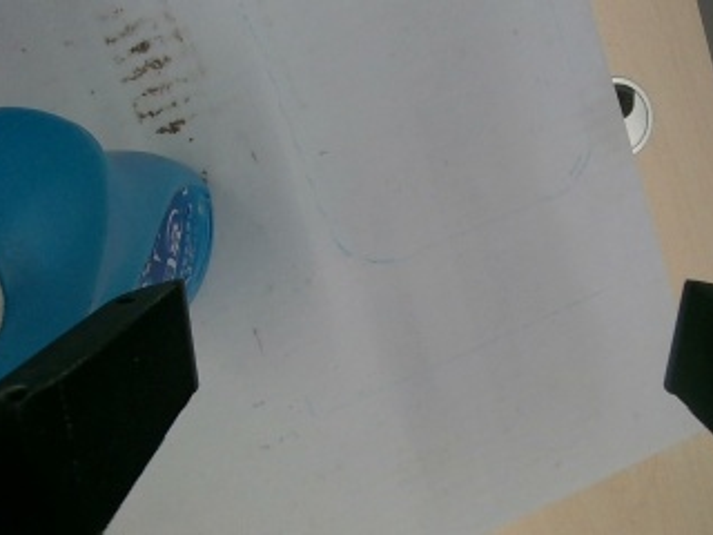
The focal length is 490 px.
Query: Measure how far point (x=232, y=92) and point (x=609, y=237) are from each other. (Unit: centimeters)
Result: 25.1cm
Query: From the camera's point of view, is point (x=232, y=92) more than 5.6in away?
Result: Yes
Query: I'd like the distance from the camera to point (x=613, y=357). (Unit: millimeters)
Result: 315mm
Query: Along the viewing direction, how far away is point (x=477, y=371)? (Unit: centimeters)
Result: 30.8cm
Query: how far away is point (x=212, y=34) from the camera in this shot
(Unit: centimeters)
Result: 27.6cm
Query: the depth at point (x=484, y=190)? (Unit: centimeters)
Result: 29.8cm
